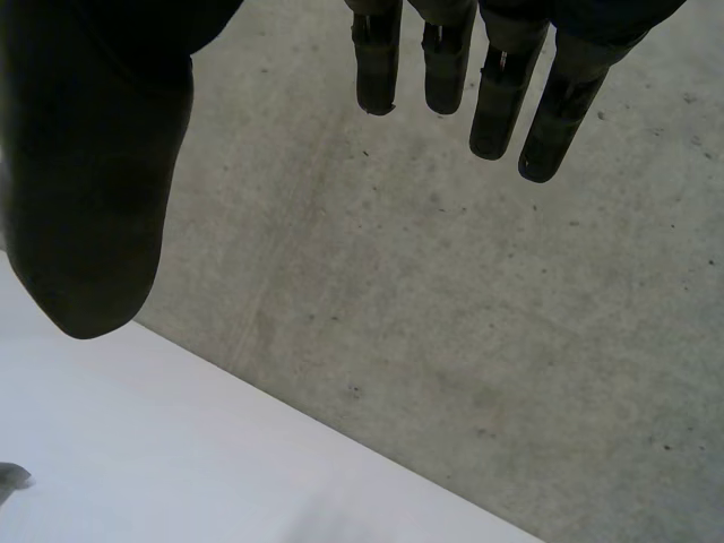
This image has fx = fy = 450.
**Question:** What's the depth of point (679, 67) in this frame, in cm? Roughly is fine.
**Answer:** Approx. 59 centimetres

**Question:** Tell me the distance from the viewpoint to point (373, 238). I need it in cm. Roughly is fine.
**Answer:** Approx. 70 centimetres

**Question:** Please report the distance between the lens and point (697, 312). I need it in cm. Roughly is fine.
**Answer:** Approx. 60 centimetres

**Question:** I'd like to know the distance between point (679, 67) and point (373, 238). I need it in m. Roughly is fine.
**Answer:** Approx. 0.47 metres

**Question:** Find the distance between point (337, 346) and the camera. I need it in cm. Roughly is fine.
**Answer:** Approx. 72 centimetres

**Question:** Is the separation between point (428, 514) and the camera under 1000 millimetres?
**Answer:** Yes

